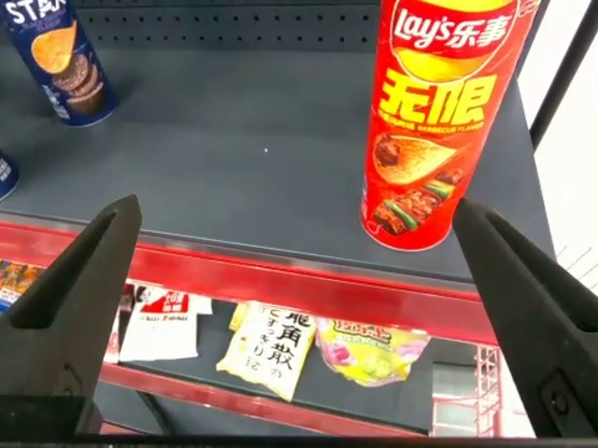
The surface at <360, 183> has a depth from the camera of 33.8cm.
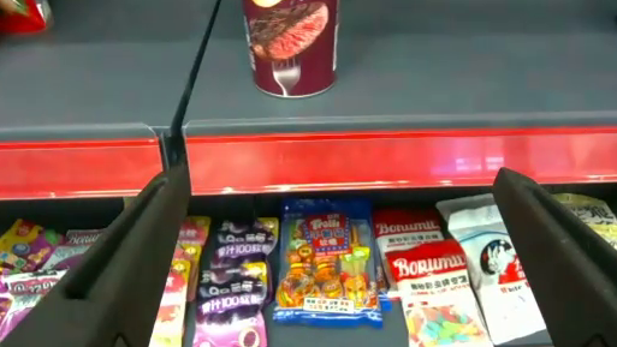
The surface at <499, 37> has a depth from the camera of 36.6cm.
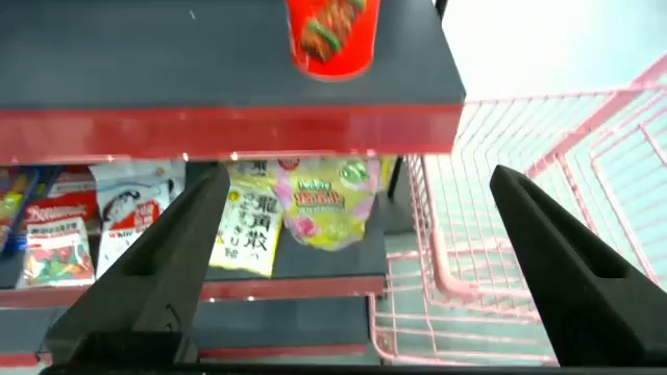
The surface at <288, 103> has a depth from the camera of 24.3cm.
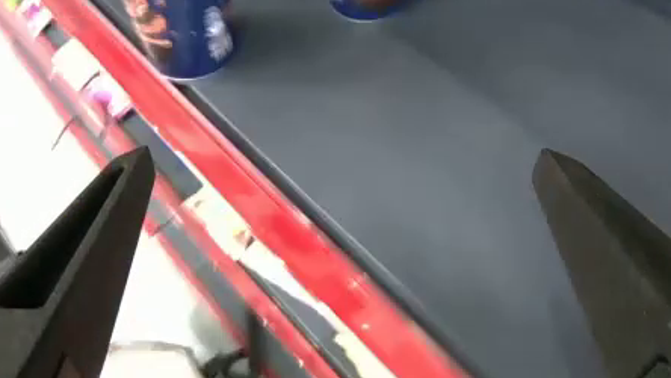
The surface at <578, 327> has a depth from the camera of 24.4cm.
